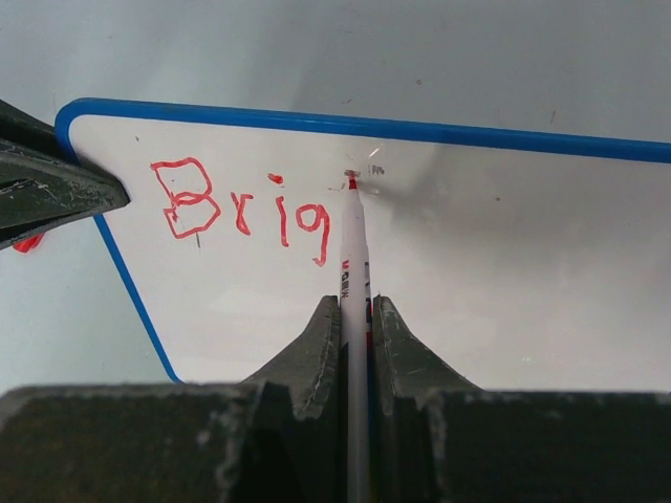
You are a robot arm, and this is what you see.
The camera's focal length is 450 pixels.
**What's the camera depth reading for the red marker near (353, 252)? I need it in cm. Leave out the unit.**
14.6

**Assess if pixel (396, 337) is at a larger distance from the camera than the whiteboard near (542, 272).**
Nope.

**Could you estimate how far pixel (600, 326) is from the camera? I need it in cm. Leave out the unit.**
19.4

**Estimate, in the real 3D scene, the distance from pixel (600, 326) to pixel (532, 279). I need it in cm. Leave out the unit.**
4.2

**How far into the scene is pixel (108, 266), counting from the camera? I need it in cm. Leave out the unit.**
36.6

